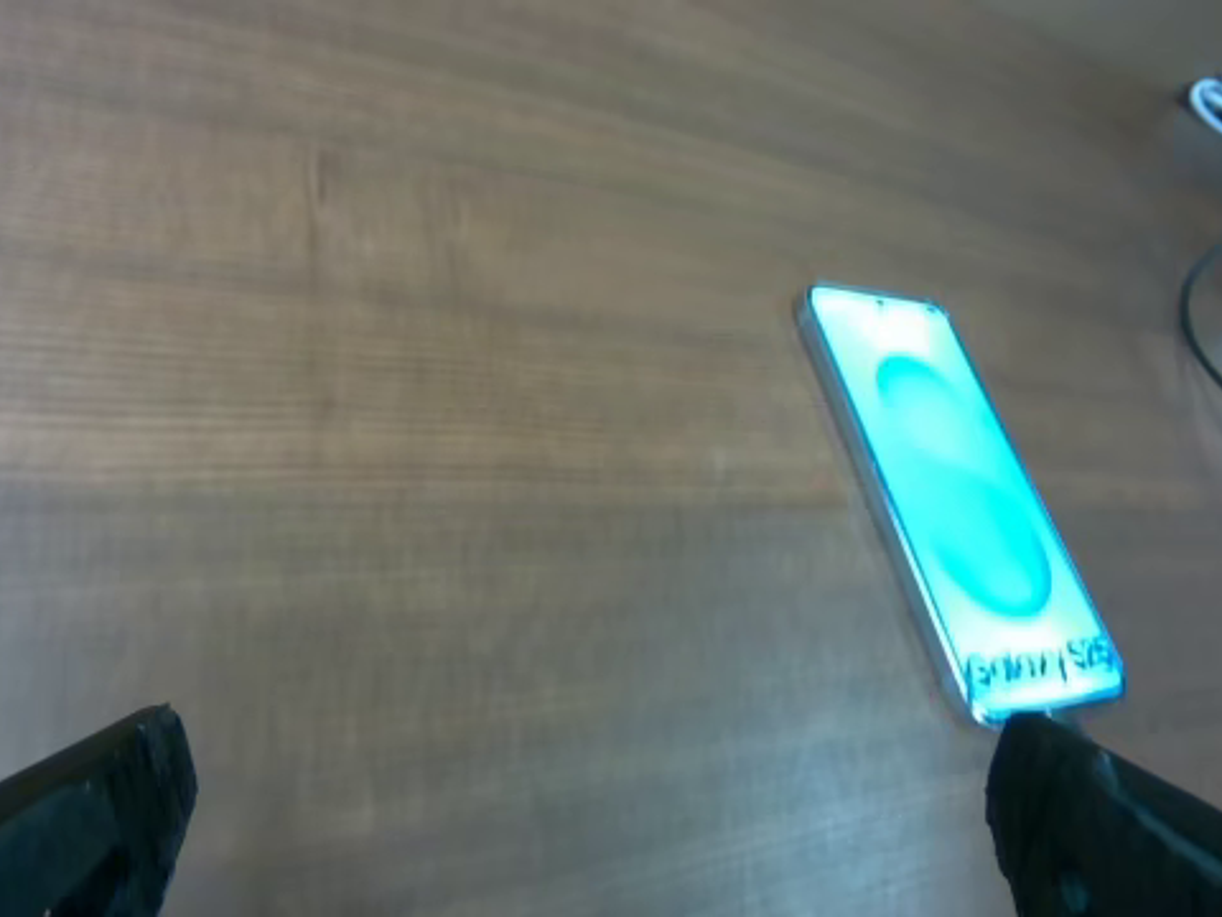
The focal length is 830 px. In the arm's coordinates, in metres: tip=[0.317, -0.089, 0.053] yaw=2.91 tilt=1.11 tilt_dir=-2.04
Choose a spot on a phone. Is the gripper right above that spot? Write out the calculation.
Phone: at (1024, 653)
Spot straight below the gripper: (434, 846)
Gap right in the image ≈ 0.161 m
Gap up in the image ≈ 0.061 m
Image right, in the arm's axes = (cos(yaw), sin(yaw)) = (cos(2.91), sin(2.91)) = (-0.973, 0.230)
Image up, in the arm's axes = (-sin(yaw), cos(yaw)) = (-0.230, -0.973)
Move = gap right × image right + gap up × image up = 0.161 × (-0.973, 0.230) + 0.061 × (-0.230, -0.973) = (-0.171, -0.022) m
New position = tip + move = (0.317, -0.089) + (-0.171, -0.022) = (0.146, -0.111) m
Length of the move = √((-0.171)² + (-0.022)²) = 0.172 m
Lined up (within 0.02 m)? 0.172 ≥ 0.02, so no
